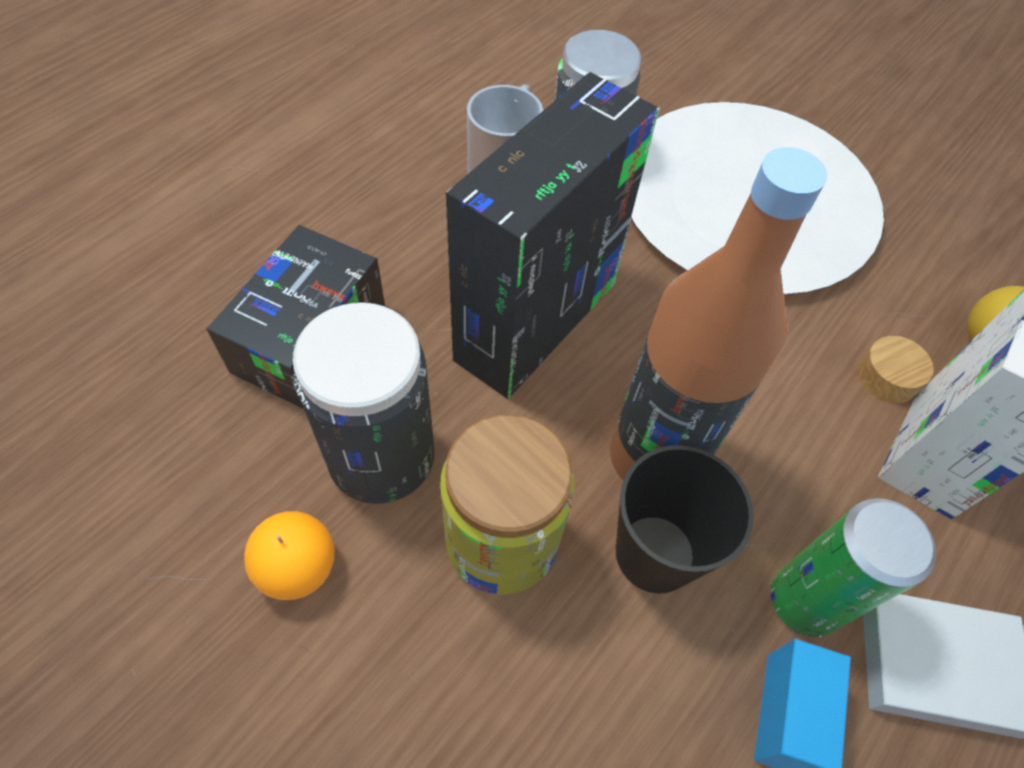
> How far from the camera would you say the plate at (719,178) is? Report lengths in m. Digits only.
0.762
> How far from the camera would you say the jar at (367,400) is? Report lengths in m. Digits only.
0.443
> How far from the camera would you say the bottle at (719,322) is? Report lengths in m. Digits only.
0.408
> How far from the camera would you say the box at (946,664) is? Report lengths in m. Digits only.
0.505
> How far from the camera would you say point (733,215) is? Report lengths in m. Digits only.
0.737
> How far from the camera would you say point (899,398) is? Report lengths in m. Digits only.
0.630
